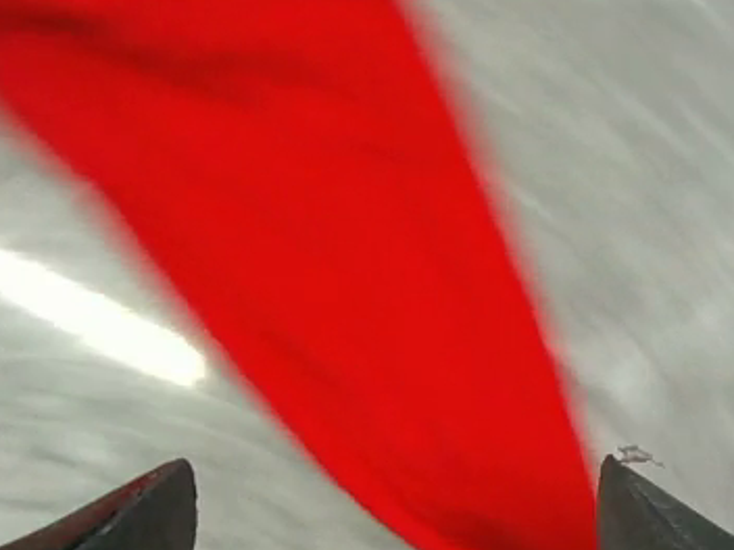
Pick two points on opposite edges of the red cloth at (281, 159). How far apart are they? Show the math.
Real size ~ 14.2 cm
Endpoints: (173, 285), (405, 18)
Apparent size = sqrt((405 - 173)**2 + (285 - 18)**2) = 354 px
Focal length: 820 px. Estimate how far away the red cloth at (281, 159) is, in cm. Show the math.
Depth = focal length * real size / apparent size = 820 * 14.2 / 354 = 32.9 cm
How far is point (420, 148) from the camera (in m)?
0.33
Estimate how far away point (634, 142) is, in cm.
34.5
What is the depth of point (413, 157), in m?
0.33
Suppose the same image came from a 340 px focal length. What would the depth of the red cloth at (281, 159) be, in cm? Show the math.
Depth = focal length * real size / apparent size = 340 * 14.2 / 354 = 13.6 cm
